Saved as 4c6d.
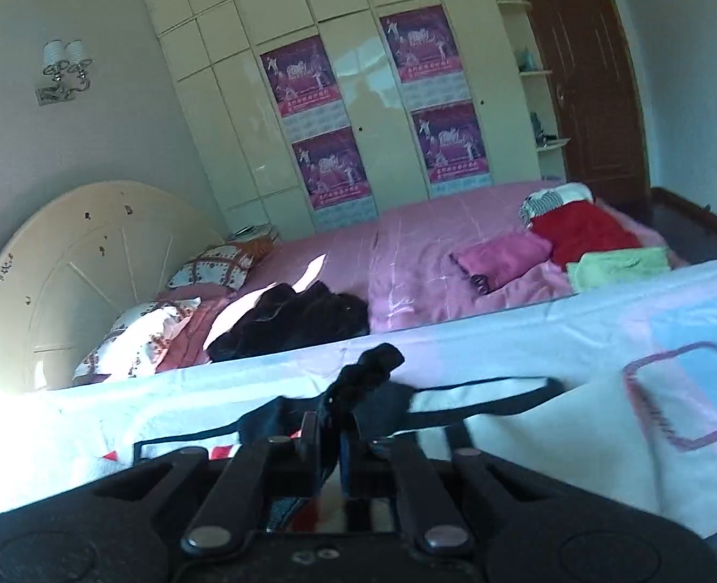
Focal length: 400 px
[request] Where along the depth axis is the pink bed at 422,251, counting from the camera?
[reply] 49.7 in
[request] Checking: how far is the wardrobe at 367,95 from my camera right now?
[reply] 87.1 in
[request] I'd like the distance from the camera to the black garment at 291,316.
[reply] 37.4 in
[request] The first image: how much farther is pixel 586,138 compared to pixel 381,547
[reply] 99.4 in
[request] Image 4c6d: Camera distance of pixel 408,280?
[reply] 44.0 in
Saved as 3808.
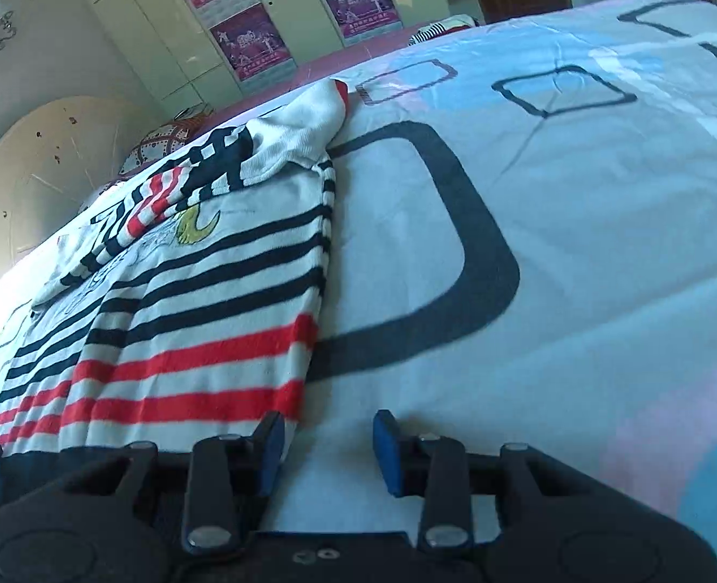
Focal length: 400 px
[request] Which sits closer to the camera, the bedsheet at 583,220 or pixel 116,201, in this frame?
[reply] the bedsheet at 583,220
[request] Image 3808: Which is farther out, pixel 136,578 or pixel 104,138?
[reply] pixel 104,138
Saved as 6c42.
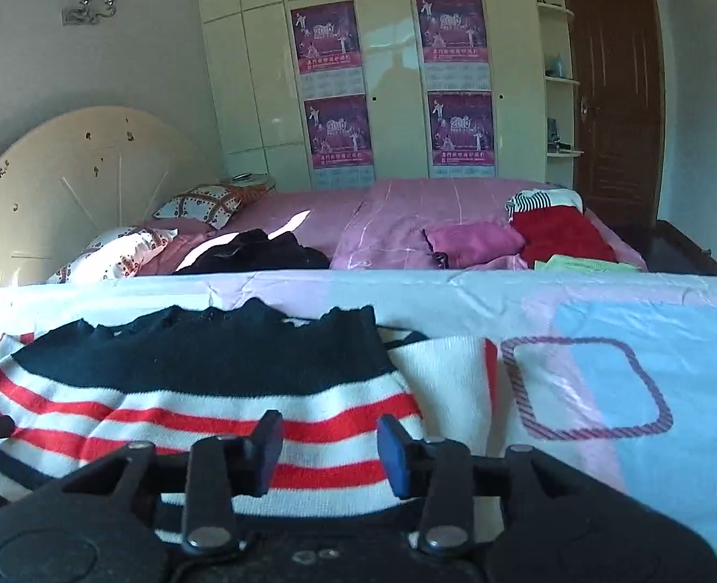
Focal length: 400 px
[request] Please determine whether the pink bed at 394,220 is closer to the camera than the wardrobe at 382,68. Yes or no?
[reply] yes
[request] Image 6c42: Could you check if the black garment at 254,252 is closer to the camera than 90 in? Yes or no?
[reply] yes
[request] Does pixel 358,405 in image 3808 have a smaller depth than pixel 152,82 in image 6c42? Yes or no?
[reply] yes
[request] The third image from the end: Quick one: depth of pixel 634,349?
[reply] 11.4 in
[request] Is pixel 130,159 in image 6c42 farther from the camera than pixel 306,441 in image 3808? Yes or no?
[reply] yes
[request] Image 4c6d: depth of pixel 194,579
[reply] 1.7 in
